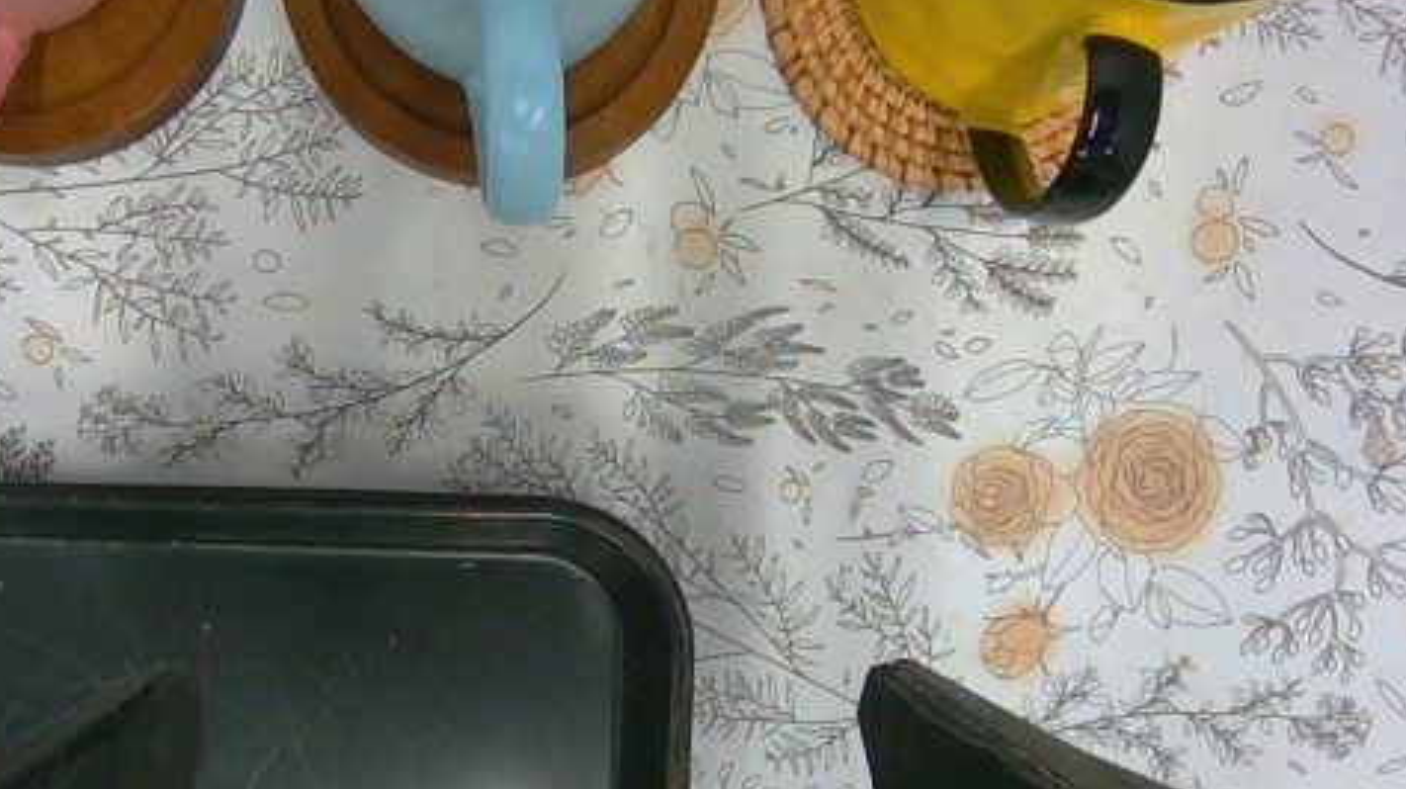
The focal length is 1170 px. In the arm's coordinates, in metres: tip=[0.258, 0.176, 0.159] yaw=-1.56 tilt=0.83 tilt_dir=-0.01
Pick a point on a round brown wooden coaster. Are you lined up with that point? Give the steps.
Round brown wooden coaster: pixel (143, 31)
Going straight down, the gripper lands at: (524, 593)
Gap right in the picture ≈ -0.093 m
Gap up in the picture ≈ 0.138 m
Picture right, in the arm's axes = (cos(yaw), sin(yaw)) = (cos(-1.56), sin(-1.56)) = (0.011, -1.000)
Picture up, in the arm's axes = (-sin(yaw), cos(yaw)) = (1.000, 0.011)
Move = gap right * picture right + gap up * picture up = -0.093 * (0.011, -1.000) + 0.138 * (1.000, 0.011) = (0.137, 0.095) m
Target = tip + move = (0.258, 0.176) + (0.137, 0.095) = (0.395, 0.271) m
Distance to move = sqrt(0.137^2 + 0.095^2) = 0.167 m
Lined up (within 0.02 m)? 0.167 >= 0.02, so no
